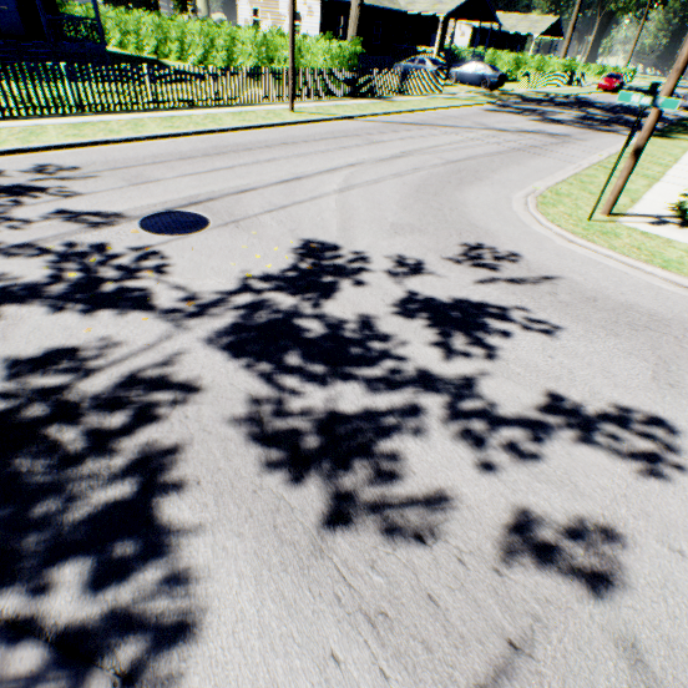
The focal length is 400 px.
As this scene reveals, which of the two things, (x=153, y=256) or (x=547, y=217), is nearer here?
(x=153, y=256)

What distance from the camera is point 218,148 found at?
10.9m

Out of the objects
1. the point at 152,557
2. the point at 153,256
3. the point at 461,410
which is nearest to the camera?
the point at 152,557

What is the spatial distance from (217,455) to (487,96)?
31.8 metres

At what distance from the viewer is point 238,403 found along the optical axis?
374cm

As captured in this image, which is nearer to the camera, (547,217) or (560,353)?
(560,353)

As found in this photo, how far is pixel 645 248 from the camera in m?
7.69

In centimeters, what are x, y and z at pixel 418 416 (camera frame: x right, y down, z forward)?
(71, 71, 383)

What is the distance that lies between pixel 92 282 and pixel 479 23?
49104 mm

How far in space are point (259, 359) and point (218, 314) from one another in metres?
0.99

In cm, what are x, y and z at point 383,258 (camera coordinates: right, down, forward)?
(63, -137, 647)

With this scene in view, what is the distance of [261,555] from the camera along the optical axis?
268 cm

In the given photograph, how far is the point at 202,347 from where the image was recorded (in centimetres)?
433

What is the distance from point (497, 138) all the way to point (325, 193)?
10.8 meters

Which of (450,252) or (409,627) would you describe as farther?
(450,252)

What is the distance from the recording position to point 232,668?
2.19m

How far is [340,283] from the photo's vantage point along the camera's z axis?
571 cm

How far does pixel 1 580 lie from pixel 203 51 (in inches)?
1203

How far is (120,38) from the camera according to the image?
30.5 meters

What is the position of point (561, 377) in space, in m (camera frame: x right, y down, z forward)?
(2.46, 0.38, 4.53)

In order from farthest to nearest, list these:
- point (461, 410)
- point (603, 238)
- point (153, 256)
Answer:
point (603, 238)
point (153, 256)
point (461, 410)

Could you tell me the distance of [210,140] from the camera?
38.1ft

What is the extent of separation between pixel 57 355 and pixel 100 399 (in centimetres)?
87
